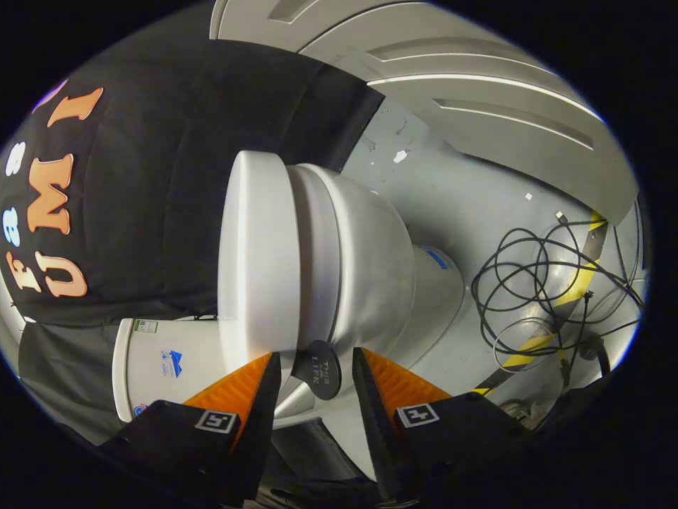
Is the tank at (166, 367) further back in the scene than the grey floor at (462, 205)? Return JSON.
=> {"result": false}
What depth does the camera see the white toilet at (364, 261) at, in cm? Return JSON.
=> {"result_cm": 16.3}
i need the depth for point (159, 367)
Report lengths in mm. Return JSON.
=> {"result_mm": 346}
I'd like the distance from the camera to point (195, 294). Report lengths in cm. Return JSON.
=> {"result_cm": 116.1}
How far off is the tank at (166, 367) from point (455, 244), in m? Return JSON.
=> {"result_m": 0.784}
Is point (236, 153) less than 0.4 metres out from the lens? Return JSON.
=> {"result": false}
